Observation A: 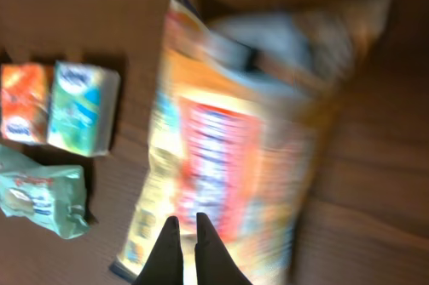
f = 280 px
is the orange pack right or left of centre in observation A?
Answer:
Left
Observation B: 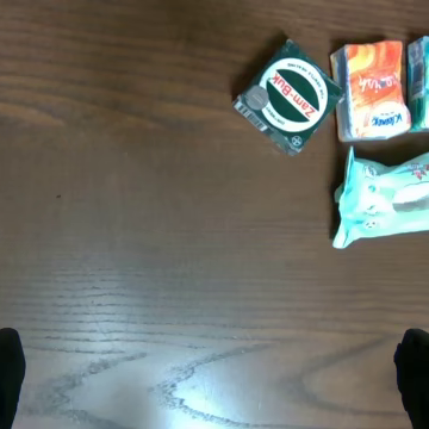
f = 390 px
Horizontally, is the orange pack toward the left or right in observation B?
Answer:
Right
